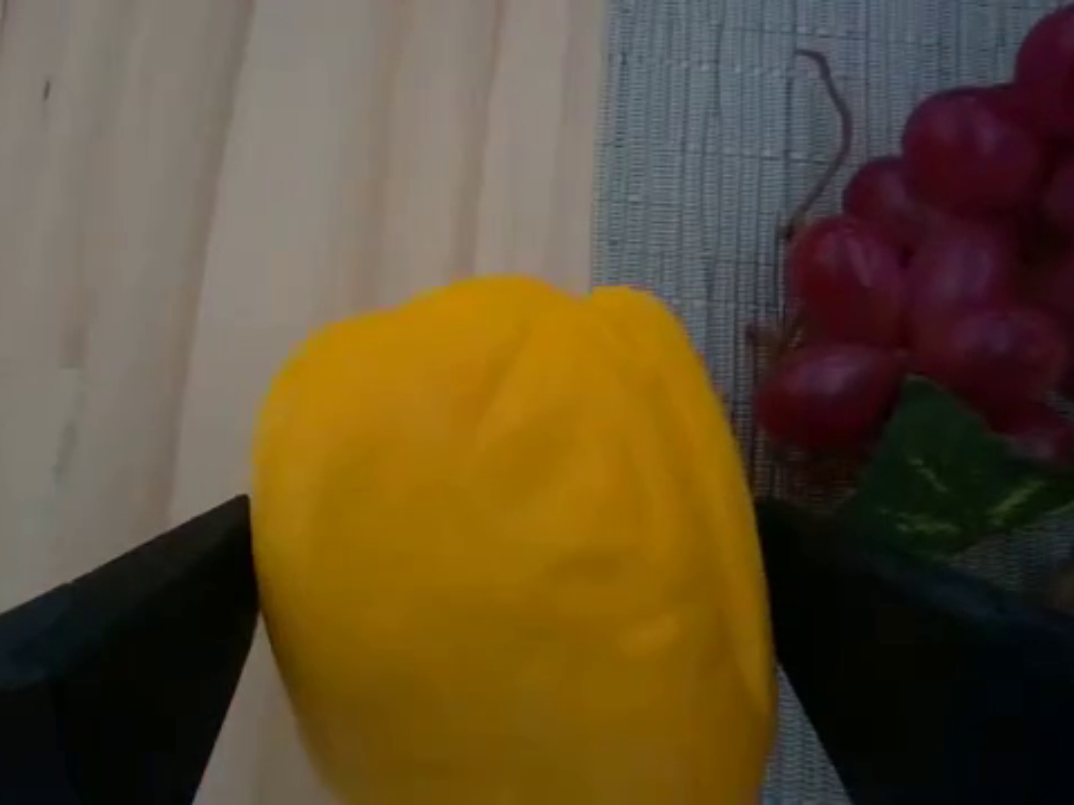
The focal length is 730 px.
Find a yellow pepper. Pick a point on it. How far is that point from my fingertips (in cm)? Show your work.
Where the fingertips would meet: at (522, 536), depth ≈ 11.0 cm
Yellow pepper: at (511, 571), depth ≈ 7.8 cm
Ahead = object depth - fingertip depth = 7.8 - 11.0 = -3.2 cm
Right of the fingertips ≈ -0.4 cm
Down from the fingertips ≈ -0.2 cm
Straight-line distance = √(ahead² + right² + down²) = √((-3.2)² + (-0.4)² + (-0.2)²) = 3.2 cm
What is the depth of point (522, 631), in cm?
7.8
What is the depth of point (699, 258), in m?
0.158
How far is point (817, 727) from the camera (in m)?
0.091
